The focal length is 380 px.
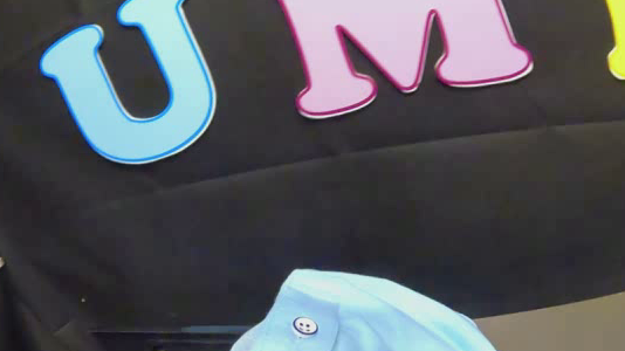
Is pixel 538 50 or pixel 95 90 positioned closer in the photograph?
pixel 538 50

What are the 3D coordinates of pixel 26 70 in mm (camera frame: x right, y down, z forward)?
(-525, -253, 553)

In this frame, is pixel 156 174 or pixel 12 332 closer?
pixel 156 174

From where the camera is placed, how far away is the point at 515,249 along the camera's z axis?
0.582 m

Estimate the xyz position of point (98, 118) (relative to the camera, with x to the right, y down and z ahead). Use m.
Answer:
(-0.357, -0.123, 0.577)

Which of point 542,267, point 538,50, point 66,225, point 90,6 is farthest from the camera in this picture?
point 66,225

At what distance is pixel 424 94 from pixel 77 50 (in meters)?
0.556

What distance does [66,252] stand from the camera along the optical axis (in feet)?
2.348

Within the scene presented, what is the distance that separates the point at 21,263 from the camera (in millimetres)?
745

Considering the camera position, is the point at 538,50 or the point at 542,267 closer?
the point at 538,50

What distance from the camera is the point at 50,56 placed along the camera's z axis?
0.538 meters

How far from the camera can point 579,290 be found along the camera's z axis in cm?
59.8

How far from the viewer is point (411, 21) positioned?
1.559 ft

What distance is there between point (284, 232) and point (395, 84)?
31.7 centimetres

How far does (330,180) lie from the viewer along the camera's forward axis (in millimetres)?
578

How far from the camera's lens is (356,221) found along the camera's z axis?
1.968 feet

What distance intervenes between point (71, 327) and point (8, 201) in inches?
16.81

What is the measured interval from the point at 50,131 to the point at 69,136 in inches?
2.00

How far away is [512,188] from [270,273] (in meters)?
0.442

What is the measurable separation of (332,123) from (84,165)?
0.452 metres

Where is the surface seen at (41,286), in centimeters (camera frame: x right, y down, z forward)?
(-69.6, 30.5, 76.9)

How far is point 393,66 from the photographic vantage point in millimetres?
505

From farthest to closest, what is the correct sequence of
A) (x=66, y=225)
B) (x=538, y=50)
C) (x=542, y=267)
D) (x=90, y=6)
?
(x=66, y=225)
(x=542, y=267)
(x=90, y=6)
(x=538, y=50)
